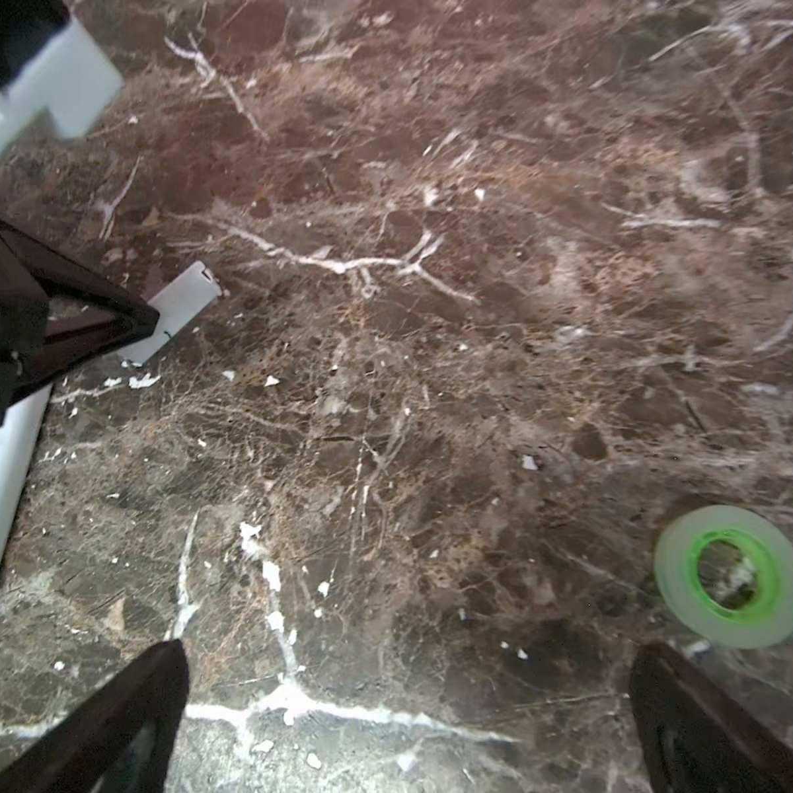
- Give me the position of the tape roll, taking the gripper's closed fingertip point as the reference, in centimeters along the camera axes (x right, y down, z forward).
= 13.9, 2.4, 7.6
